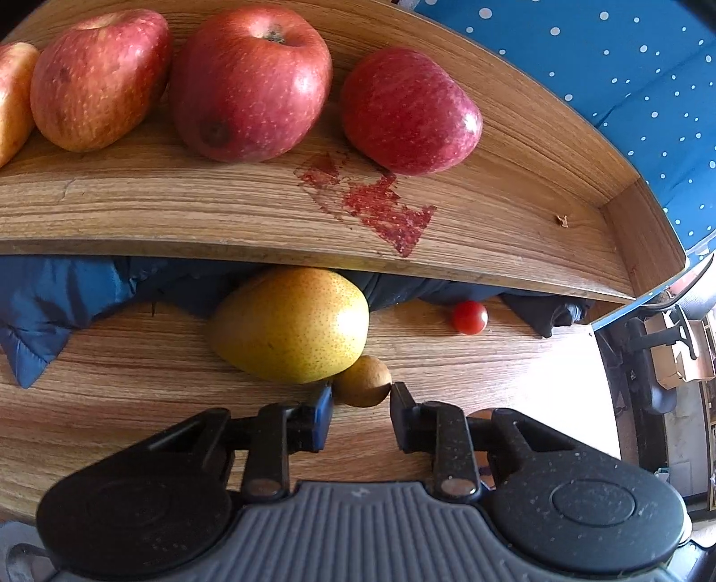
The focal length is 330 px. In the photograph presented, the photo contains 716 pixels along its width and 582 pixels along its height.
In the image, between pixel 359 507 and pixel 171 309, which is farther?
pixel 171 309

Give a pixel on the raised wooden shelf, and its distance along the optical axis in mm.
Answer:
(514, 215), 189 mm

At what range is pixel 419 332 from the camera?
0.685ft

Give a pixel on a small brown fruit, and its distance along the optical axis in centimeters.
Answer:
[361,382], 14.6 centimeters

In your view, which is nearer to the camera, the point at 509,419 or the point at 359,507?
the point at 359,507

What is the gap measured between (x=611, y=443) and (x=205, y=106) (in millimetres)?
408

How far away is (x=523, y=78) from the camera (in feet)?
0.487

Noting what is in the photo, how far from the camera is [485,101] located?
166 mm

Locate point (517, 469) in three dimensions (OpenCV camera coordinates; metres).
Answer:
(0.037, 0.037, 0.065)

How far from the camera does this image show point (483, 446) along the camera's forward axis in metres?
0.092

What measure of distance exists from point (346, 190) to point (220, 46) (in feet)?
0.270

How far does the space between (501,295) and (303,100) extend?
0.211 m

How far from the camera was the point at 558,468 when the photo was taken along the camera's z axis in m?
0.060

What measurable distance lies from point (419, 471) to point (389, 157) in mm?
165

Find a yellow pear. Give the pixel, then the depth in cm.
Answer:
(290, 324), 13.1 cm

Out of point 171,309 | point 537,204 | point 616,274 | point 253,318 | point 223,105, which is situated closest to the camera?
point 223,105

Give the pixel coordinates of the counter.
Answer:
(112, 380)

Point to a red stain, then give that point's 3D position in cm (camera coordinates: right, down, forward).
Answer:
[376,207], at (0.7, -4.6, 14.3)

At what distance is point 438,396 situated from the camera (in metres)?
0.196

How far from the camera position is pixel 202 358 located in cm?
15.1

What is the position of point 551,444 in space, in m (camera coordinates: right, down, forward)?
(0.052, 0.037, 0.075)

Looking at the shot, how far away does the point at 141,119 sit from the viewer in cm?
9.9
